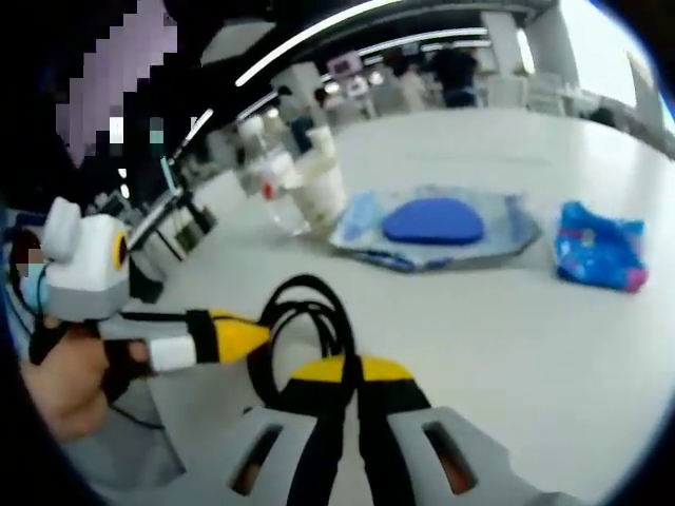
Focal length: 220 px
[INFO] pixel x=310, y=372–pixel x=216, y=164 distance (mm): 4843
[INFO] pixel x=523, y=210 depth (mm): 168
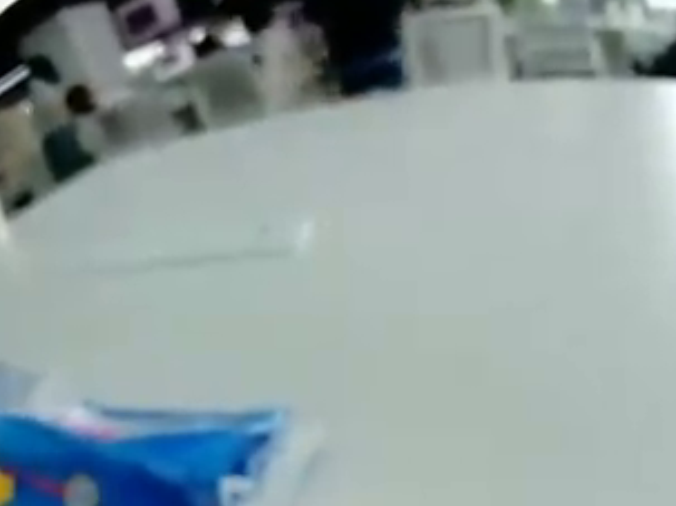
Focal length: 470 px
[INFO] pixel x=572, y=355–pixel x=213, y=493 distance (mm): 159
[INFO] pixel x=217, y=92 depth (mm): 2584
